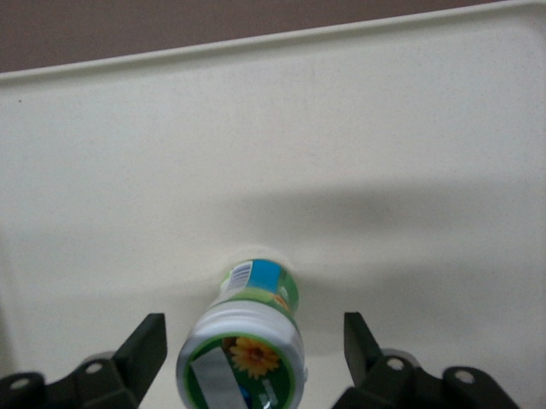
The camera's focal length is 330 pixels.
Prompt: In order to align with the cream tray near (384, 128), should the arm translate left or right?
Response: Should be right.

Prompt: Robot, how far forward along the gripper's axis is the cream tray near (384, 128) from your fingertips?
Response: The cream tray near (384, 128) is 2.0 in ahead.

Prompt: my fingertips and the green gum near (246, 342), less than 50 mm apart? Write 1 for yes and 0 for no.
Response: 1

